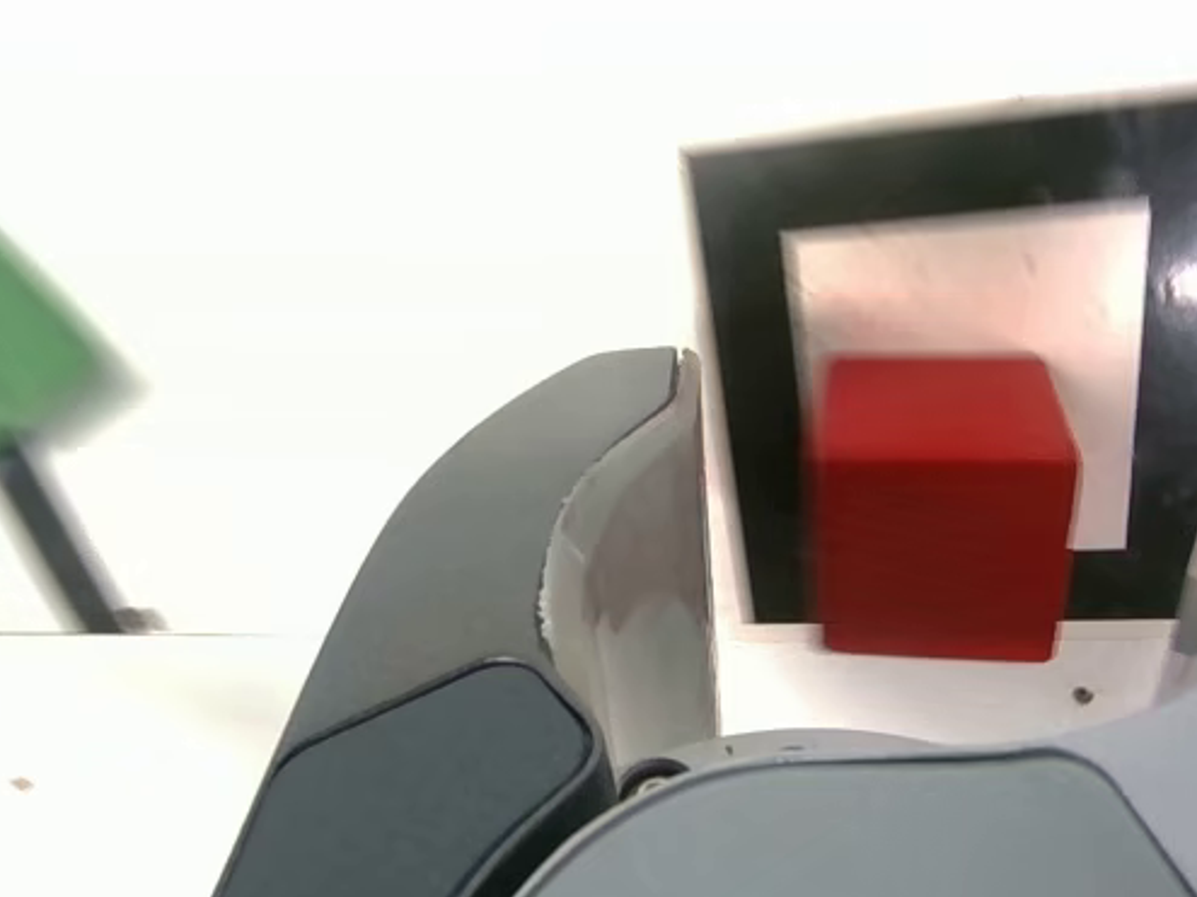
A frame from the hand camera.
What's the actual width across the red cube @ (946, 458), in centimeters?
4.0 centimeters
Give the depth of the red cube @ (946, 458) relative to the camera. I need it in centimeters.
The depth is 14.5 centimeters.
